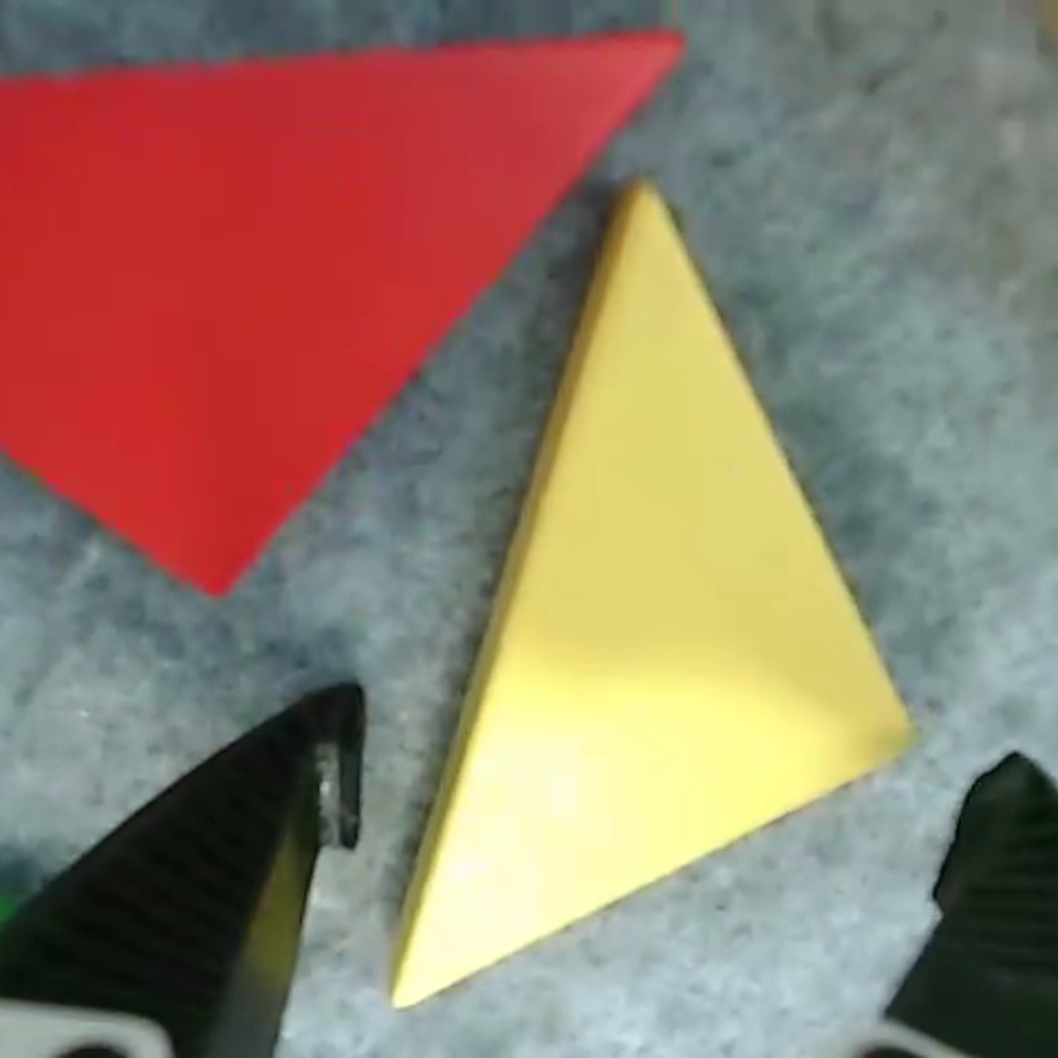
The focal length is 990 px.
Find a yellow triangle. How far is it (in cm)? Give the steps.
Location: (644, 640)
Endpoints: (499, 589), (906, 711)
Apparent span = √((906 - 499)² + (711 - 589)²) = 425 px
True span ≈ 4.9 cm
Distance = focal length · true span / apparent span = 990 · 4.9 / 425 = 11.4 cm
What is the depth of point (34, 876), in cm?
12.3
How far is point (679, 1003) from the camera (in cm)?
13.4
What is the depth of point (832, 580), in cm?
10.7
